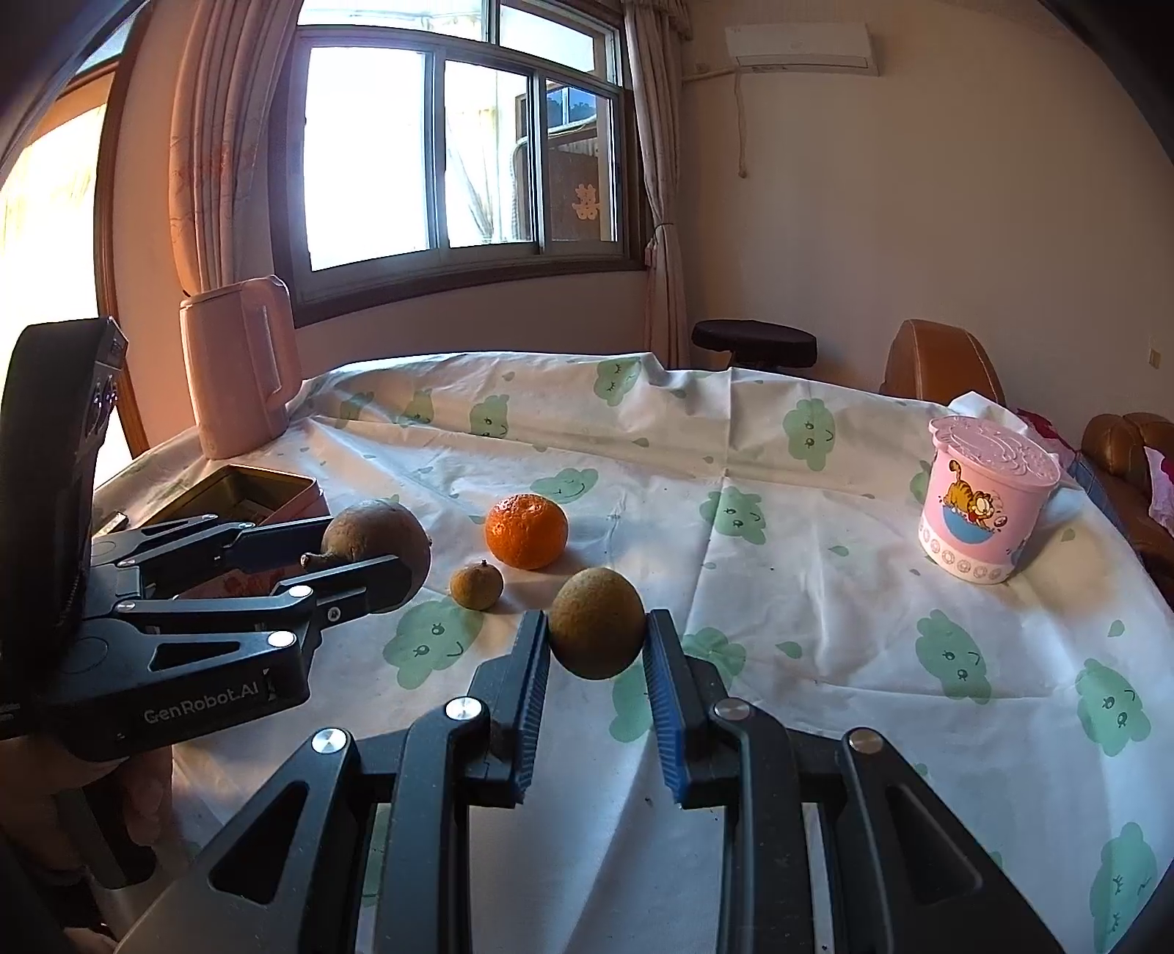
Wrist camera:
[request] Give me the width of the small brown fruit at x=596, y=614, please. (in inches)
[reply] My estimate is 0.9 in.
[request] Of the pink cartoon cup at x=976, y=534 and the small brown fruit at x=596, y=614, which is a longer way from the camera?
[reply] The pink cartoon cup, by depth.
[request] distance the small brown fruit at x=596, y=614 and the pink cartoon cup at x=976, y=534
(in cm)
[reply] About 25.0 cm apart.
